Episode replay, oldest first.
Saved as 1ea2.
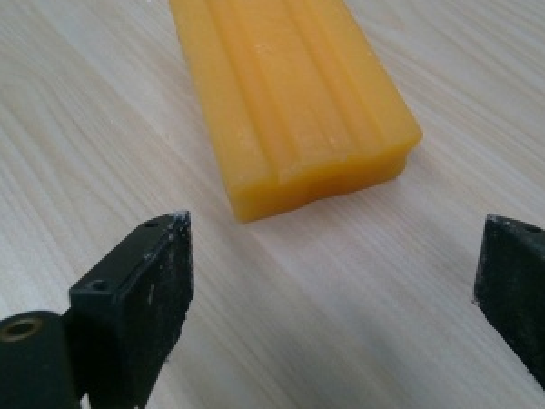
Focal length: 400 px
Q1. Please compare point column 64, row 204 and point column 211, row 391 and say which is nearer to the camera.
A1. Point column 211, row 391 sits closer.

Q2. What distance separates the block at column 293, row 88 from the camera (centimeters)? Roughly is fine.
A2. Close to 15 cm.

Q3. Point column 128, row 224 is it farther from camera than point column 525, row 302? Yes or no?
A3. Yes.

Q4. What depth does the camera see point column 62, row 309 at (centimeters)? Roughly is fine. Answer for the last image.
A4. It's 14 cm away.

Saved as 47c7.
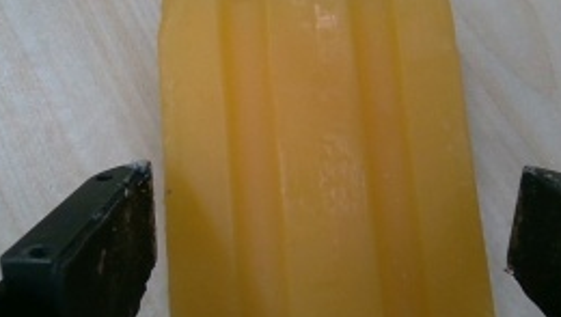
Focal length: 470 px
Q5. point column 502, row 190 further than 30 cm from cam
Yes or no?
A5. No.

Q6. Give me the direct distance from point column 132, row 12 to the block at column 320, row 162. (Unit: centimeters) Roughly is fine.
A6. Best guess: 8 cm.

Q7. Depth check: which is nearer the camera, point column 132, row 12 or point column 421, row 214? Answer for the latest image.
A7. Point column 421, row 214, I think.

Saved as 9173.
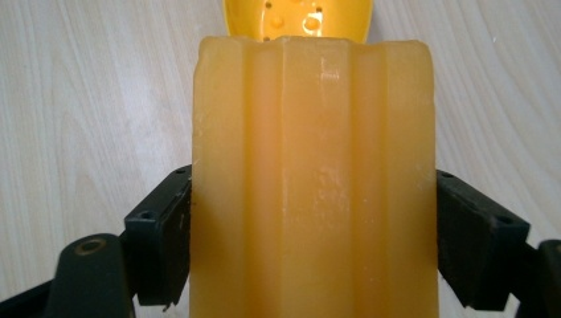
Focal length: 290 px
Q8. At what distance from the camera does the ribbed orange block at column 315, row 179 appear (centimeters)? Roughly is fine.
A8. 7 cm or so.

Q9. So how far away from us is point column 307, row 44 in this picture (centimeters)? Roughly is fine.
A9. Around 8 cm.

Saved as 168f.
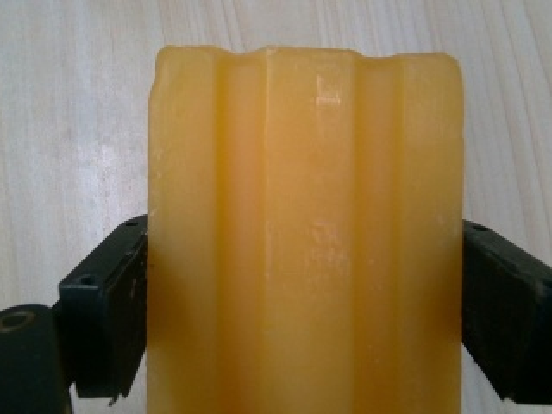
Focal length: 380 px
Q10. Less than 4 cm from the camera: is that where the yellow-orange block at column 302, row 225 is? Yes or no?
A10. No.

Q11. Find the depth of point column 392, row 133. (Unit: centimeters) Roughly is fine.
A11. Close to 8 cm.

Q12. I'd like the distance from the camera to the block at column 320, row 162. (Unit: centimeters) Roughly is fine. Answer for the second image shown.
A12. Approximately 11 cm.

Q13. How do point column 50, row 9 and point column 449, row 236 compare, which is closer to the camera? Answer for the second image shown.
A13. Point column 449, row 236 is closer.

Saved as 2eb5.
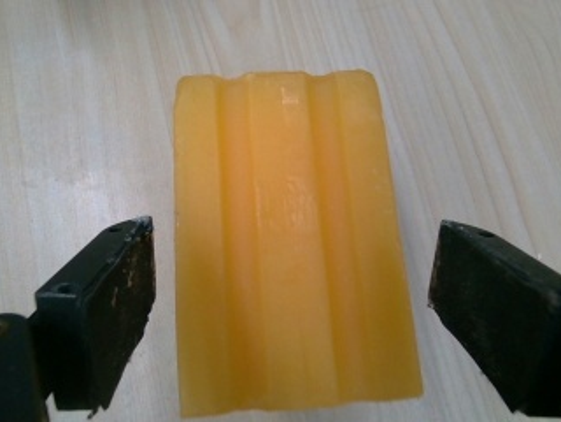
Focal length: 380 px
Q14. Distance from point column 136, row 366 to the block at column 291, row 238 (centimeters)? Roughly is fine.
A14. Looks like 12 cm.

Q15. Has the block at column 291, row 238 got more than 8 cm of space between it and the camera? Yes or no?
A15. Yes.

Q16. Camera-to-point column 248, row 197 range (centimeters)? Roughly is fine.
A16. Its depth is about 12 cm.

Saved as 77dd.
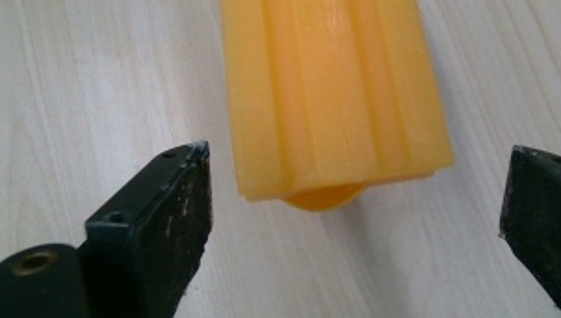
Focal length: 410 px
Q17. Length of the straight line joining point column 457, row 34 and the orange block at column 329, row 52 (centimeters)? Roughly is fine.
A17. 13 cm

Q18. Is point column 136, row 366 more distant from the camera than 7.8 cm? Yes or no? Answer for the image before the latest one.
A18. Yes.

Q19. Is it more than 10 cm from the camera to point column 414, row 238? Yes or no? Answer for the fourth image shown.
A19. No.

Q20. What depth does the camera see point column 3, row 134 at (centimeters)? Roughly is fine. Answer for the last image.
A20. Its depth is about 23 cm.

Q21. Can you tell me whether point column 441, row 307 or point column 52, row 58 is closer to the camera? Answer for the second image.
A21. Pretty sure it's point column 441, row 307.

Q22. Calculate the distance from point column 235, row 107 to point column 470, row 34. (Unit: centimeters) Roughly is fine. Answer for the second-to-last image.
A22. Best guess: 19 cm.

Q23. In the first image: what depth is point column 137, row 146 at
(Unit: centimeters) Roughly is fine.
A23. Close to 17 cm.

